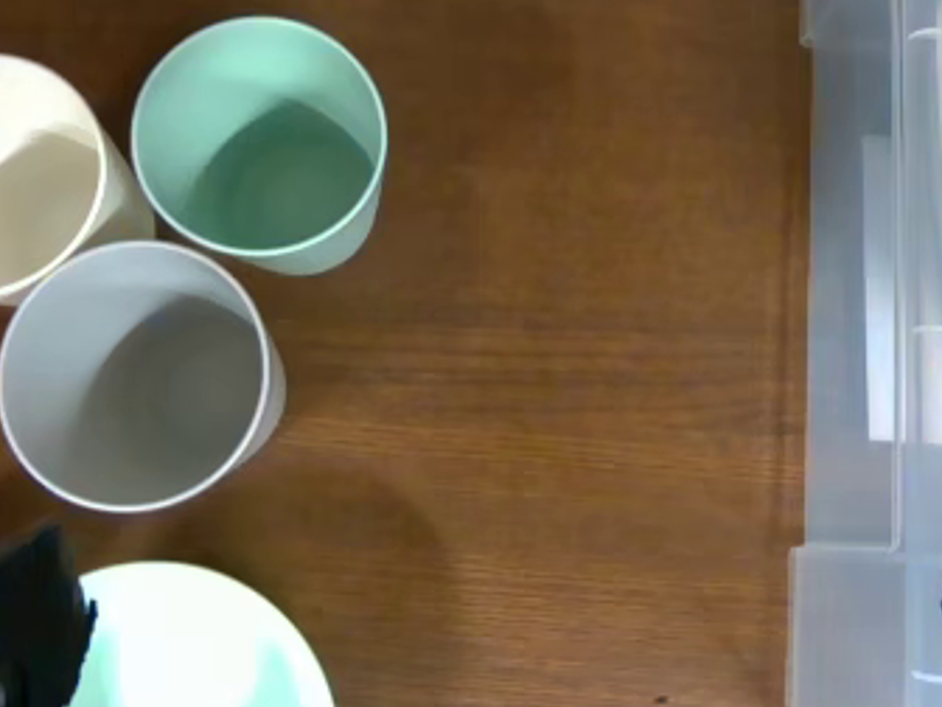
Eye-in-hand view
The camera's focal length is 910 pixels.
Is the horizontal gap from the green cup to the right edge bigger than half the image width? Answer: yes
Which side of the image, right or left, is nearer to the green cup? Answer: left
